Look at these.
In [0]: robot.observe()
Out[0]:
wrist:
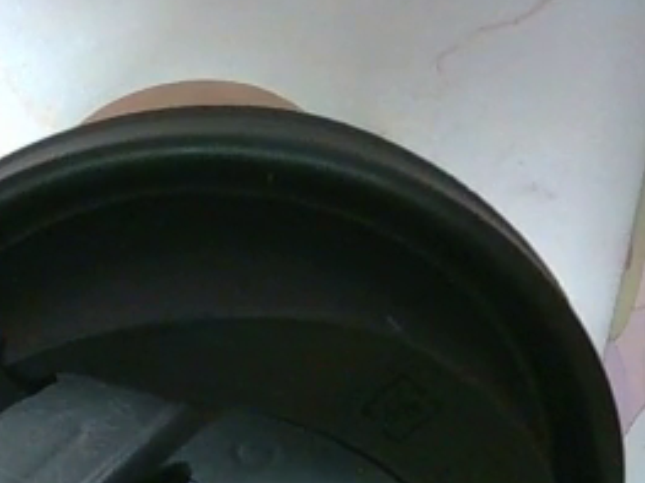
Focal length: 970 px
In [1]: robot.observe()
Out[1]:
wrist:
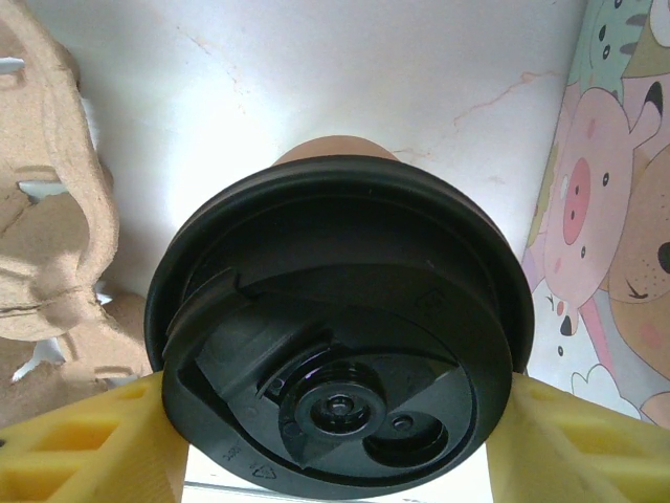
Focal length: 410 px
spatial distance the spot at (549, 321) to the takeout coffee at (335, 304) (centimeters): 10.9
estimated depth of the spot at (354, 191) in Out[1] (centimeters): 7.8
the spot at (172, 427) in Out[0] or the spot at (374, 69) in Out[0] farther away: spot at (374, 69) in Out[0]
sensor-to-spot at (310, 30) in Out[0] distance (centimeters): 17.5
